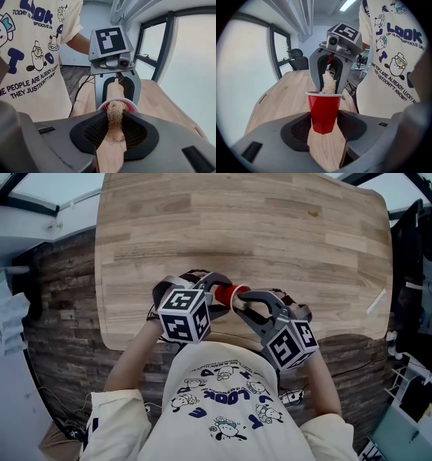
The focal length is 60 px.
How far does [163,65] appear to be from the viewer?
723 millimetres

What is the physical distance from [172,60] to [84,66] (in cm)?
246.3

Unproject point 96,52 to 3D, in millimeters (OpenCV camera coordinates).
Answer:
(-24, -64, 112)

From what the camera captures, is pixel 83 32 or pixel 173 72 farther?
pixel 83 32

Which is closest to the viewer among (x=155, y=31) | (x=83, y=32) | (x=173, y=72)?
(x=173, y=72)

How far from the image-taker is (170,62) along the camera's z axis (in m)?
0.621

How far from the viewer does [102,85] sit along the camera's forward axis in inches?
5.54

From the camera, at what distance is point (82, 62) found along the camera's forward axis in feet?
7.106

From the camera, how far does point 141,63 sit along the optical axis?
4.157ft

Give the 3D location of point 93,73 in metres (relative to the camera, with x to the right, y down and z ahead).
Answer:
(-0.032, -0.027, 0.140)

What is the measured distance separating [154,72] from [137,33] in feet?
3.580

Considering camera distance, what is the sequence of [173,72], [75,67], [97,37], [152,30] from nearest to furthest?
[97,37] < [173,72] < [152,30] < [75,67]

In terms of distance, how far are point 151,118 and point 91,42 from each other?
0.159 meters

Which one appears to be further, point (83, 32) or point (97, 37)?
point (83, 32)

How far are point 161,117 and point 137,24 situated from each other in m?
1.820

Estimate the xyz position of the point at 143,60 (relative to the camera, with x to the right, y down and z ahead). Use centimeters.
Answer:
(75.5, -53.2, 117.0)

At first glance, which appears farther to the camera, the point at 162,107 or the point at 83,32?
the point at 83,32

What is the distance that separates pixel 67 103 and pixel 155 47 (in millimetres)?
1395

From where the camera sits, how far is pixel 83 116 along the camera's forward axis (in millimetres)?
83

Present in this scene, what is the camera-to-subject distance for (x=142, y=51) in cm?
125.5

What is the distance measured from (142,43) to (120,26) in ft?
5.353

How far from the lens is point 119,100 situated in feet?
0.387

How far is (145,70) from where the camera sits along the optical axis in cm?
115.2
